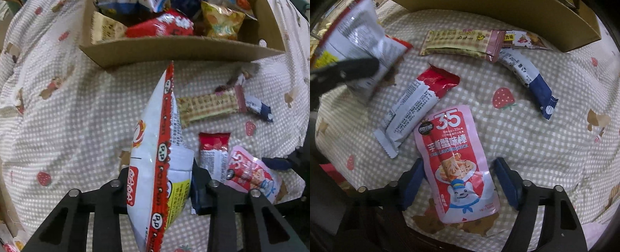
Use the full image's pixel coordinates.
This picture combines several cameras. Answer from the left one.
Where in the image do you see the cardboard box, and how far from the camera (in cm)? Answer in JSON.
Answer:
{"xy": [181, 51], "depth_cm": 15.2}

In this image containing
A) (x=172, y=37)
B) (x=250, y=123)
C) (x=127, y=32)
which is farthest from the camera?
(x=250, y=123)

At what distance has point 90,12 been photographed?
110mm

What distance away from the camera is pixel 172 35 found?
0.151 meters

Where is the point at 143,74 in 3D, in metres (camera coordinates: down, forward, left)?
(-0.069, 0.183, 0.016)

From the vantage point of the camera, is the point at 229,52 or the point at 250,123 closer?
the point at 229,52

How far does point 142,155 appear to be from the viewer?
0.246ft

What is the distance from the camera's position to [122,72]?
18.1cm

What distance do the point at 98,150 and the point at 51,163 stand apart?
0.253 feet

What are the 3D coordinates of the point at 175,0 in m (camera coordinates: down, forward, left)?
(-0.187, 0.149, -0.027)

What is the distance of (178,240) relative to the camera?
0.435 ft

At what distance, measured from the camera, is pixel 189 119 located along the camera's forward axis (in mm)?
169

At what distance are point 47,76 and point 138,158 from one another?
0.737ft

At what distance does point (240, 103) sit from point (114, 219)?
18.1cm

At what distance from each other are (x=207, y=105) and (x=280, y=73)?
22.2cm

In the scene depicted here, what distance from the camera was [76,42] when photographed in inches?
7.58

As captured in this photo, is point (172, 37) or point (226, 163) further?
point (226, 163)

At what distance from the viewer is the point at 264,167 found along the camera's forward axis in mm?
154
